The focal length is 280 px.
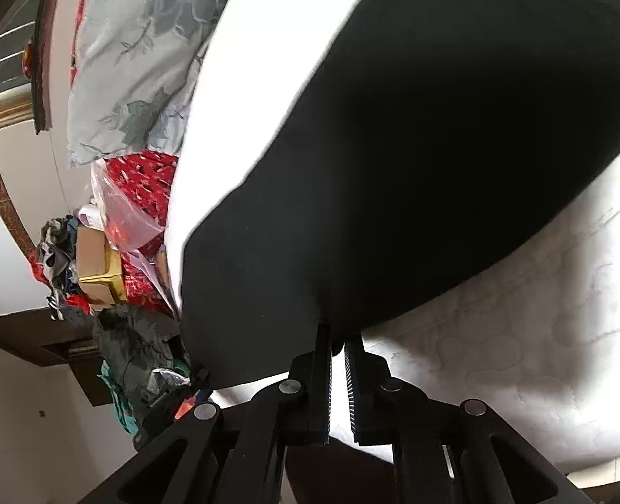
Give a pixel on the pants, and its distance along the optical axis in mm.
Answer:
(414, 154), 86 mm

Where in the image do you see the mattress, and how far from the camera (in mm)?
(548,333), 59 mm

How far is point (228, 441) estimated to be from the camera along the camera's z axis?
0.065 meters

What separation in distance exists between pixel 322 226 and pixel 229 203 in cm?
11.1

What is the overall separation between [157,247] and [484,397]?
3.095ft

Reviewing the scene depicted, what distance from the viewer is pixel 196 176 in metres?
0.322

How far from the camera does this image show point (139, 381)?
62.4 centimetres

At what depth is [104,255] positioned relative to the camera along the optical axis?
87.6cm

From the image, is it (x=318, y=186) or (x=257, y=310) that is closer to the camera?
(x=318, y=186)

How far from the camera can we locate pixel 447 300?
9.1cm

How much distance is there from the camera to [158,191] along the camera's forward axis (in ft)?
2.207

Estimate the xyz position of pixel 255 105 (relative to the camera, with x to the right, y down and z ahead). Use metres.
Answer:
(-0.041, -0.105, 0.176)

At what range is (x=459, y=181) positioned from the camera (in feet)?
0.250

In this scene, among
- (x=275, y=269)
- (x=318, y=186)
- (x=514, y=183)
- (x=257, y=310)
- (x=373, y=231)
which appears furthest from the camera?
(x=257, y=310)

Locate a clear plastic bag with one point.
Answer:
[124,212]

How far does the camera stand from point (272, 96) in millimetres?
157

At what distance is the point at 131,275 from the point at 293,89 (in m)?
1.084

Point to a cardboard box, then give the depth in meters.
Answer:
(97,261), 0.850 meters

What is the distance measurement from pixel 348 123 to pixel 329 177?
2.6cm

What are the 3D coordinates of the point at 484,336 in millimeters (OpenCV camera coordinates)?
(61, 30, 79)

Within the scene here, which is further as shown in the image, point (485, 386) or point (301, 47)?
point (301, 47)
